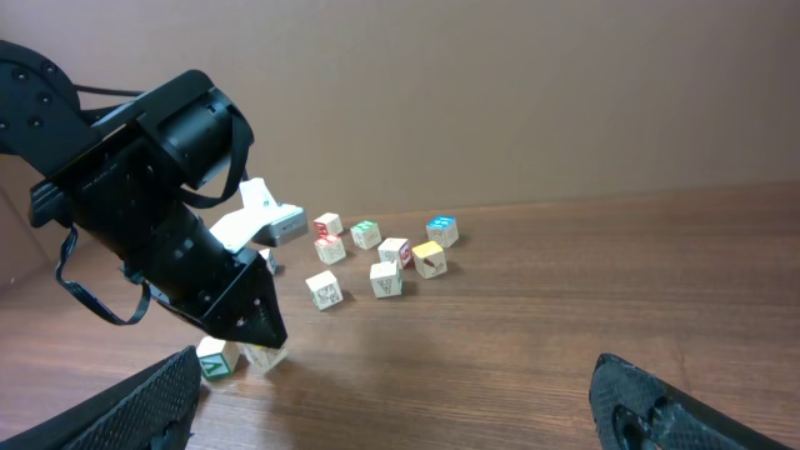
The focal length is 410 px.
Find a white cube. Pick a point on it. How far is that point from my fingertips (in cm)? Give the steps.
Where the fingertips would meet: at (395, 372), depth ≈ 9.5 cm
White cube: at (323, 285), depth ≈ 45.6 cm
Ahead = object depth − fingertip depth = 45.6 − 9.5 = 36.1 cm
Right of the fingertips ≈ -8.2 cm
Down from the fingertips ≈ 3.4 cm
Distance = √(ahead² + right² + down²) = √(36.1² + (-8.2)² + 3.4²) = 37.2 cm
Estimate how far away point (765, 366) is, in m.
0.278
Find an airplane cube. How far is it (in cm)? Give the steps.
Location: (384, 273)
Opposite edges: (383, 263), (388, 295)
Apparent size = √((388 − 383)² + (295 − 263)²) = 32 px
Real size ≈ 3.6 cm
Depth = focal length × real size ÷ apparent size = 410 × 3.6 ÷ 32 = 46.1 cm
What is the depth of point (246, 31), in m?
0.613
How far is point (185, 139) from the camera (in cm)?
26.6
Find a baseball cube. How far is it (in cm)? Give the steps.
Location: (429, 251)
Opposite edges: (426, 244), (433, 275)
Apparent size = √((433 − 426)² + (275 − 244)²) = 32 px
Real size ≈ 3.8 cm
Depth = focal length × real size ÷ apparent size = 410 × 3.8 ÷ 32 = 48.7 cm
